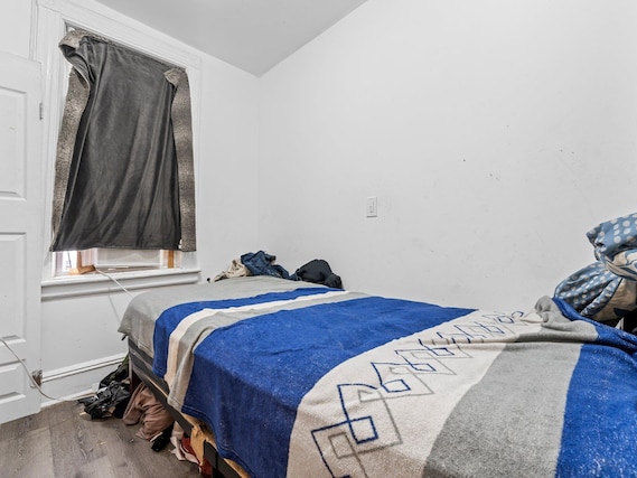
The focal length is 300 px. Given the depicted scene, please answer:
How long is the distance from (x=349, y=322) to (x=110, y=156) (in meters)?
1.99

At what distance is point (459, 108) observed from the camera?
5.26 ft

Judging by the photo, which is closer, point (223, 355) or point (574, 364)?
point (574, 364)

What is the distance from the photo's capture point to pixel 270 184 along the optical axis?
281 centimetres

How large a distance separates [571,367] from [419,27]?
1.85m

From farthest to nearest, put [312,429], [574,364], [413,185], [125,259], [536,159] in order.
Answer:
[125,259]
[413,185]
[536,159]
[574,364]
[312,429]

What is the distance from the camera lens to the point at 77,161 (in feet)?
6.26

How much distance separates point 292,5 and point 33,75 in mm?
1641

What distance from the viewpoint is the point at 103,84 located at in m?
2.00

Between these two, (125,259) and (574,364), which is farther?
(125,259)

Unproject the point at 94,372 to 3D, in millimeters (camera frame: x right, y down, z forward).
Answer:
(-1497, 891, 2005)

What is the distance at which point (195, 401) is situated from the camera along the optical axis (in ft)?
3.38

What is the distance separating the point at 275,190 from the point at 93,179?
4.40 feet

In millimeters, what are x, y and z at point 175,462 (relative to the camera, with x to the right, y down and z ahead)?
(-633, 988, 1329)

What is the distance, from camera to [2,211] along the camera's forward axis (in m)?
1.62

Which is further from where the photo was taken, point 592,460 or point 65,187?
point 65,187

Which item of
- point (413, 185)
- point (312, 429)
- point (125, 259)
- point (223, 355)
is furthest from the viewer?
point (125, 259)

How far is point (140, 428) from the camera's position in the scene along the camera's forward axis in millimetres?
1567

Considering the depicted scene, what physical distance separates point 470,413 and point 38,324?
2.27 metres

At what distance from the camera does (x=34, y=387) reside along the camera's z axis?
1716mm

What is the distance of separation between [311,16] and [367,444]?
2.56 meters

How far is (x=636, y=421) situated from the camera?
470 mm

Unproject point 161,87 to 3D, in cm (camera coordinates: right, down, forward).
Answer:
(-119, -115, 229)
